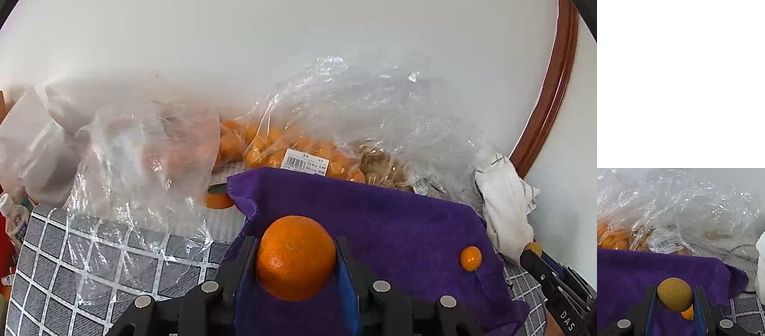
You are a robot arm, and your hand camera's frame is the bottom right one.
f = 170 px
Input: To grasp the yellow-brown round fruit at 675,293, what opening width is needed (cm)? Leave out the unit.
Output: 2.2
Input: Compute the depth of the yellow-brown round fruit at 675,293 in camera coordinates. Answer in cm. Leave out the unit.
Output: 11.0
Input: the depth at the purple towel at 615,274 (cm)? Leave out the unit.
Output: 29.7
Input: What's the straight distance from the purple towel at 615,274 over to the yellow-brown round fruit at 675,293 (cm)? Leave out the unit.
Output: 21.6
